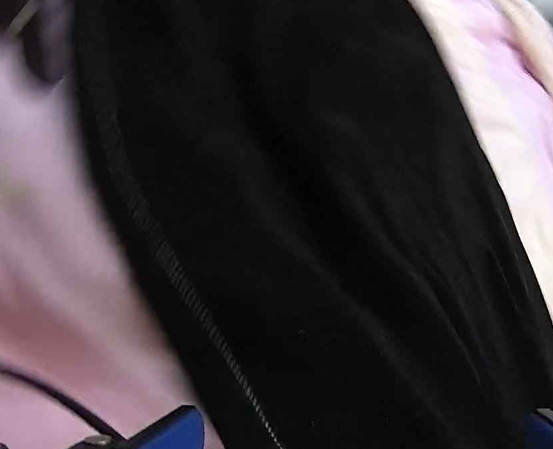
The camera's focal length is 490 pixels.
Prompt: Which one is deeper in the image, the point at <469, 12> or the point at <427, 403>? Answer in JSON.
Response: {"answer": "point at <469, 12>"}

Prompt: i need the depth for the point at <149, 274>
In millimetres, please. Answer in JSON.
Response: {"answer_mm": 174}

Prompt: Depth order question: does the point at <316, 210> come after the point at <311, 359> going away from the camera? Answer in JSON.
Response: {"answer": true}

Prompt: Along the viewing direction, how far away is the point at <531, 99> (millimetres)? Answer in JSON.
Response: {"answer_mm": 806}

